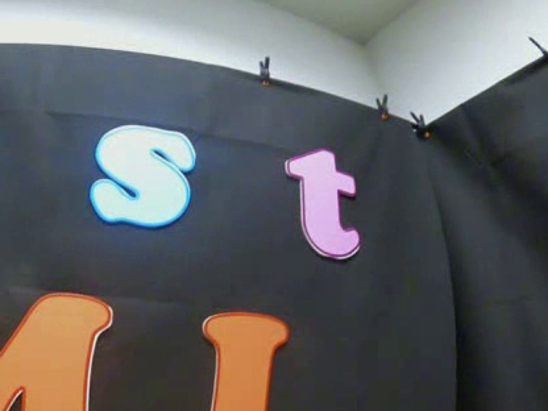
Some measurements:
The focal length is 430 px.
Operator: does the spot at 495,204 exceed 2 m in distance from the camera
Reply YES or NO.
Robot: NO
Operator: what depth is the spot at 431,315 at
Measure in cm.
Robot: The depth is 90.1 cm.
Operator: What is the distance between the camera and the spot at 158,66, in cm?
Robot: Roughly 94.3 cm from the viewpoint.
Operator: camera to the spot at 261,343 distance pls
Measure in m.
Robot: About 0.669 m.
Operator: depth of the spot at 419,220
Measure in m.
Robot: Estimated at 1.033 m.
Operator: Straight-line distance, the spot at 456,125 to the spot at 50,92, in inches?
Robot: Around 40.9 in, point to point.
